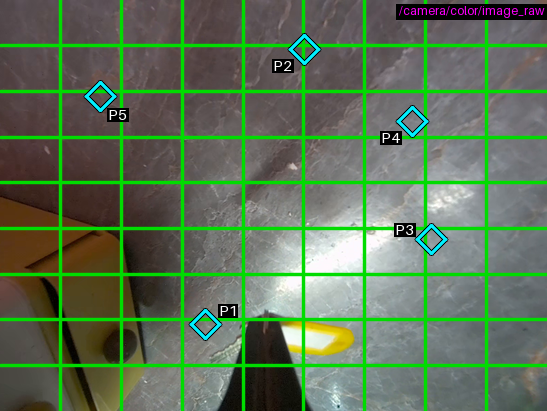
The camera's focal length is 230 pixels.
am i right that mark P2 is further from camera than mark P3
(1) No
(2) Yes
(1)
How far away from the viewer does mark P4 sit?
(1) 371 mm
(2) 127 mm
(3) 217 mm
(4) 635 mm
(2)
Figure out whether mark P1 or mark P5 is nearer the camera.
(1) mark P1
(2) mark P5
(2)
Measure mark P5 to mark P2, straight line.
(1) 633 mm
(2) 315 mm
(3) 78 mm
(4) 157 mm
(4)
